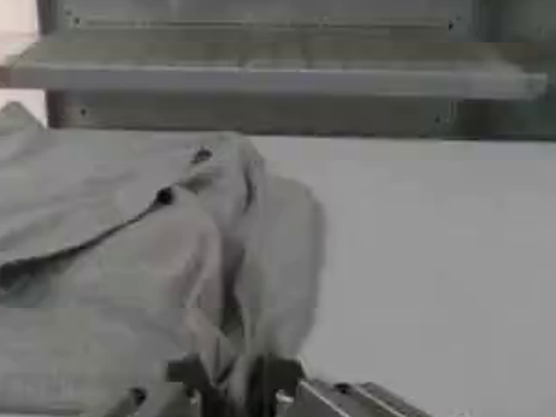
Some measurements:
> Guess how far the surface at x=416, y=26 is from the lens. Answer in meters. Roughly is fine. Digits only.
1.21
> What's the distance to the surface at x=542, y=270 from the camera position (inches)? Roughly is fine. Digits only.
12
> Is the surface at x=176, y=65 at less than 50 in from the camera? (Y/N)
Y.
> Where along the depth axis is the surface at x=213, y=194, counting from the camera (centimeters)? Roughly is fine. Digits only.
37
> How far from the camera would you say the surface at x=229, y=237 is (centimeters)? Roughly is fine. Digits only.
32
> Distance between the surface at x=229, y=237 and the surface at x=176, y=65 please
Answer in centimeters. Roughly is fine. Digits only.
70
